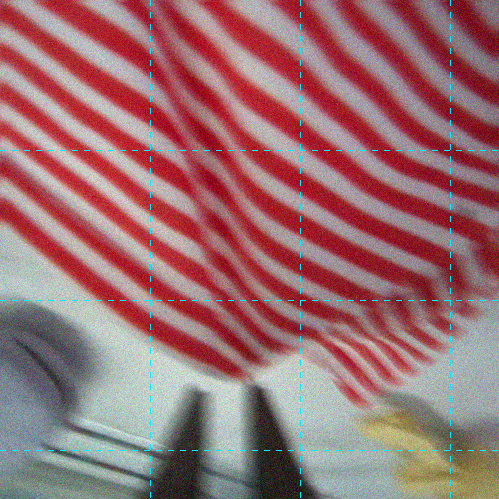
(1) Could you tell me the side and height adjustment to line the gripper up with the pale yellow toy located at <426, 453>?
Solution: 11 cm to the right, 8 cm down
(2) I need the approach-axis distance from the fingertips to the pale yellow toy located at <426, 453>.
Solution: 3 cm
